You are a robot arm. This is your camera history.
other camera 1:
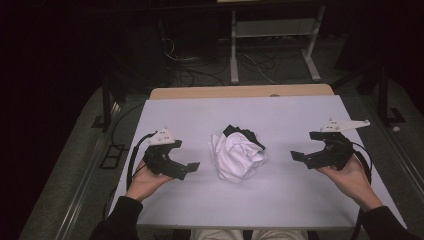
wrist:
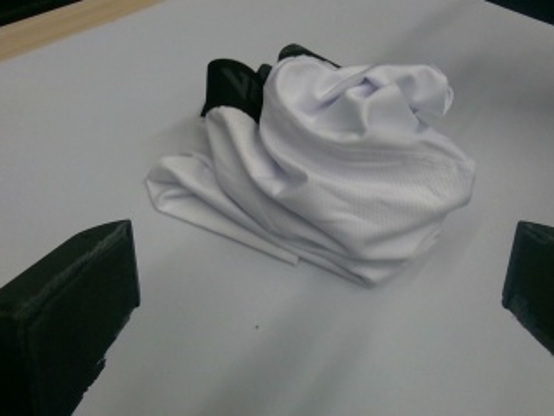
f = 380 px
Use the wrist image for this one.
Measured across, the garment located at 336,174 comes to 6.9 inches.
